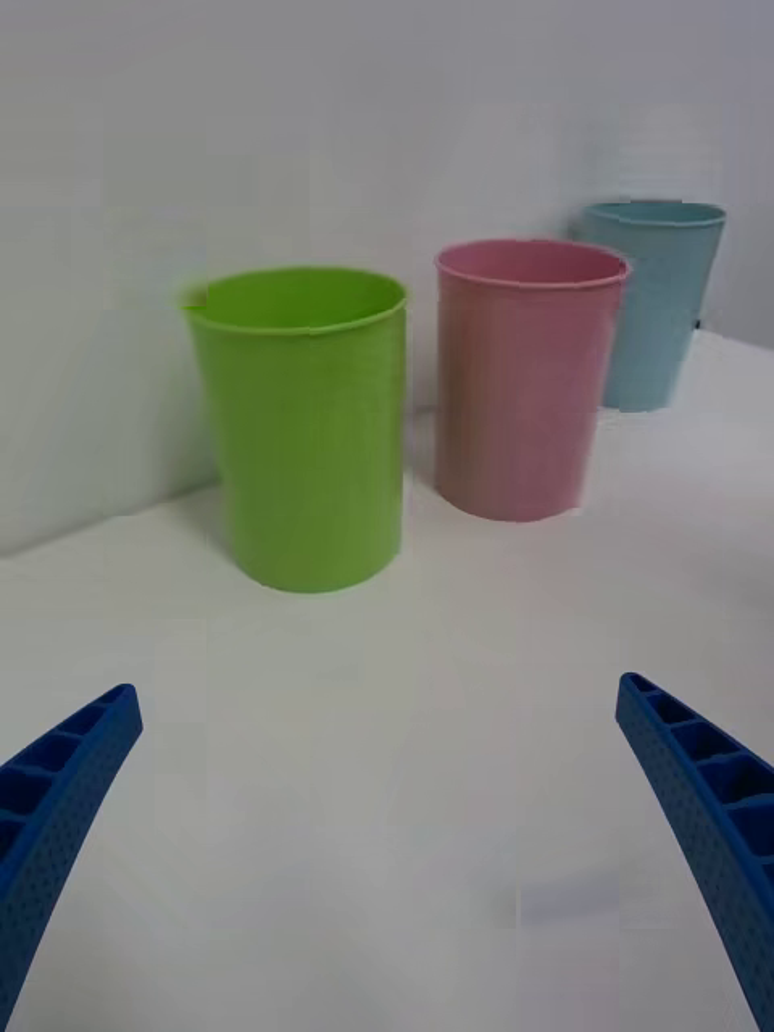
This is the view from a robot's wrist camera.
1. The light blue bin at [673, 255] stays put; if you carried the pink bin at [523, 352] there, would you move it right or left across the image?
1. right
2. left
1
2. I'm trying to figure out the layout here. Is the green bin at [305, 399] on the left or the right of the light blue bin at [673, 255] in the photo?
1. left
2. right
1
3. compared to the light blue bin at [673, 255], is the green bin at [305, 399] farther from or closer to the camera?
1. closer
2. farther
1
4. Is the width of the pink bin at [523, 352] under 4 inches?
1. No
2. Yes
1
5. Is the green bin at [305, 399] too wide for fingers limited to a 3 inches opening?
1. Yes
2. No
1
